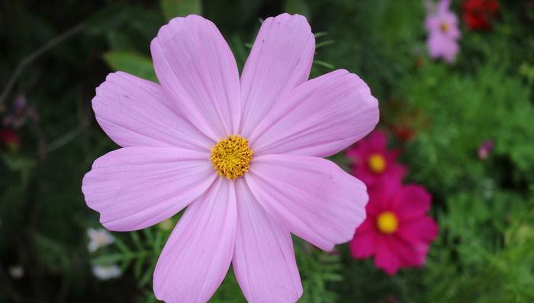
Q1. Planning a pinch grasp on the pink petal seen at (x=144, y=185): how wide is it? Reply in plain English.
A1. Approximately 0.021 metres.

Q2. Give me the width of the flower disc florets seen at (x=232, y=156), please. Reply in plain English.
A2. Looks like 0.011 metres.

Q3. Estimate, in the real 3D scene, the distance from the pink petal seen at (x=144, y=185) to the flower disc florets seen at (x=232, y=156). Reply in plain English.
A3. Around 0.026 metres, point to point.

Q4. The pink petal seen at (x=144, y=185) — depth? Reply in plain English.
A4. Maybe 0.209 metres.

